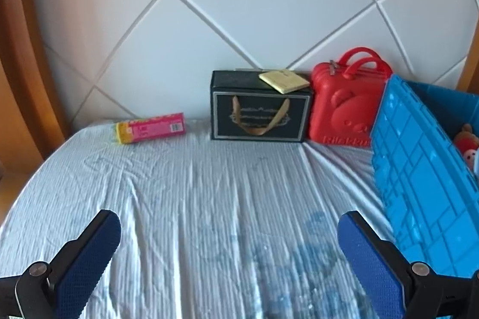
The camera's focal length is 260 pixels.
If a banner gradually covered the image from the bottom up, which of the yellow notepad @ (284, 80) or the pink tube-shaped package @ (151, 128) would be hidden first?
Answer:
the pink tube-shaped package
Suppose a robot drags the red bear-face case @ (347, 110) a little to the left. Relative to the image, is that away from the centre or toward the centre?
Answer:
toward the centre
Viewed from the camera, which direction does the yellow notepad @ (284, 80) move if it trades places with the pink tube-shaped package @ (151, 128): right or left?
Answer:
left
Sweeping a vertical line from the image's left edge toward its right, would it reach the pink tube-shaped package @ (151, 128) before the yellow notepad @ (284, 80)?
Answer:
yes
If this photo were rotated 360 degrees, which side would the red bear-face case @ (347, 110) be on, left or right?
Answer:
right
